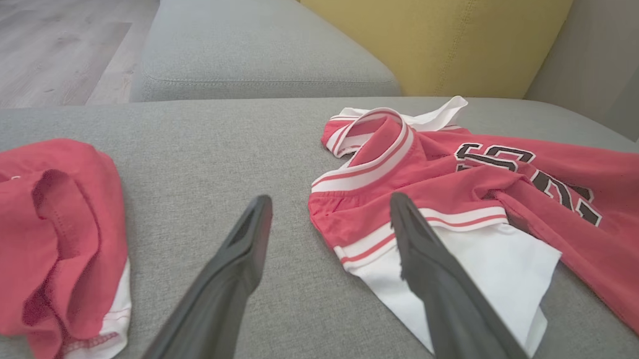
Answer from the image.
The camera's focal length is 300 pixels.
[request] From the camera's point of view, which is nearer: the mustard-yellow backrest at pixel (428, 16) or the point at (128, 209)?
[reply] Closer: the point at (128, 209)
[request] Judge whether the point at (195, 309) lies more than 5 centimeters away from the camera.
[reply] yep
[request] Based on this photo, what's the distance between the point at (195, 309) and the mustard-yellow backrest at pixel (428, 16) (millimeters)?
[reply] approx 738 millimeters
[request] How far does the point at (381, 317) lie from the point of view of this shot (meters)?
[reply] 0.181 meters, roughly.
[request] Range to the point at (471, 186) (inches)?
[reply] Maybe 9.9 inches.
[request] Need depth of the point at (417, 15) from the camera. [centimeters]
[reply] I'd say 66.7 centimeters.
